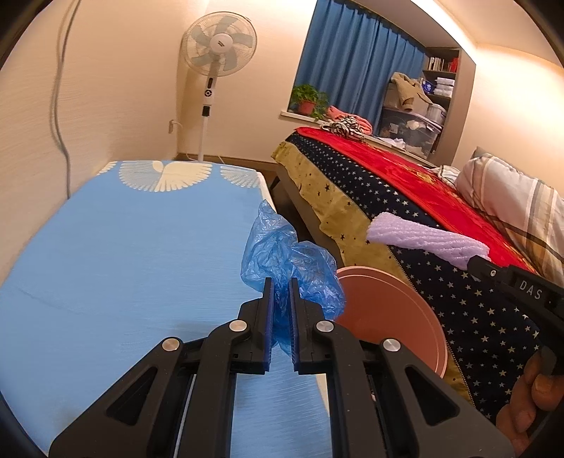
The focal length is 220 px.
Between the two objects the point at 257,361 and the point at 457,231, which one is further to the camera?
the point at 457,231

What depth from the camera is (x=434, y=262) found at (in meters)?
0.317

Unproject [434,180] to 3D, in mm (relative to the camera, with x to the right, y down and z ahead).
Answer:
(658, -216, 752)

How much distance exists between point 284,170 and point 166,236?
94.1 centimetres

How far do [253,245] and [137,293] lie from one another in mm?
181

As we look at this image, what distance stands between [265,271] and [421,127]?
8.247 feet

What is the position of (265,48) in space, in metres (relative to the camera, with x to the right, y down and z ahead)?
(-0.118, -1.295, 1.142)

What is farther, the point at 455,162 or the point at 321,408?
the point at 455,162

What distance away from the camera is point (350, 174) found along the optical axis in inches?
23.16

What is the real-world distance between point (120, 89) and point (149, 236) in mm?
522

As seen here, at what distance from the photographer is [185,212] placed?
37.3 centimetres

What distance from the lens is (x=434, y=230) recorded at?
182 millimetres

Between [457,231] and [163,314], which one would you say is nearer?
[163,314]

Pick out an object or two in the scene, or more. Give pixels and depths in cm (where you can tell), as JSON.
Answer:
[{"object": "crumpled blue plastic bag", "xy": [282, 257], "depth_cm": 13.2}, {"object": "pink bin", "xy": [395, 310], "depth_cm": 35.9}, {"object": "lilac foam net", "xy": [423, 238]}, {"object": "blue sheet", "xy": [123, 264], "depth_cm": 23.5}, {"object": "standing fan", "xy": [219, 46]}]

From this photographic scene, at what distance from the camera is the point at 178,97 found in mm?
1103

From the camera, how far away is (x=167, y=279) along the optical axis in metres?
0.240

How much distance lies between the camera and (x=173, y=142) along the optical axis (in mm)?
1252

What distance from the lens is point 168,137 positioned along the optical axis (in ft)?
3.647
